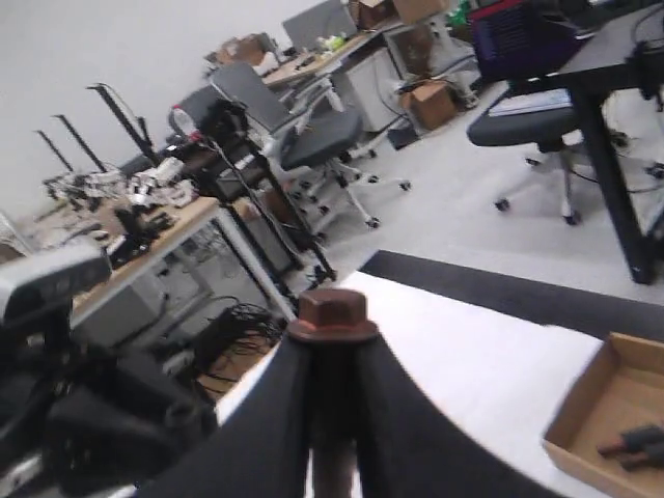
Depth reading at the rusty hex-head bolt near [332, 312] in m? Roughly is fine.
0.1 metres.

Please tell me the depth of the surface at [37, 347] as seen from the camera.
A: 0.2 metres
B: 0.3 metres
B

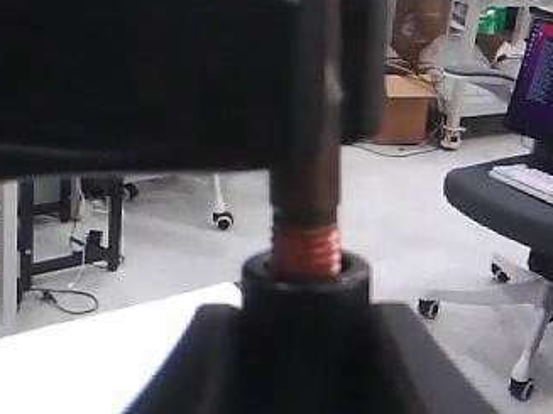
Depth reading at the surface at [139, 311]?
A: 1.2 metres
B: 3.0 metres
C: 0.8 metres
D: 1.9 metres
C

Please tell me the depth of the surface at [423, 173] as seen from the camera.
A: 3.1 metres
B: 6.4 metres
A

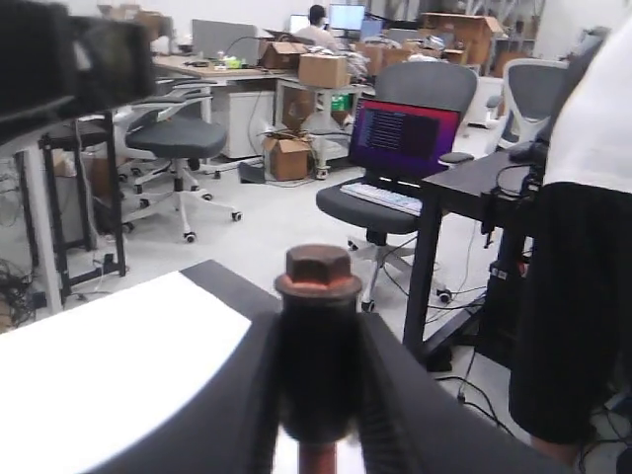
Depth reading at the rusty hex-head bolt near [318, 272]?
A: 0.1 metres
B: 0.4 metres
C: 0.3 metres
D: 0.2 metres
A

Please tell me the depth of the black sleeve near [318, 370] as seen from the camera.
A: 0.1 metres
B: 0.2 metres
A

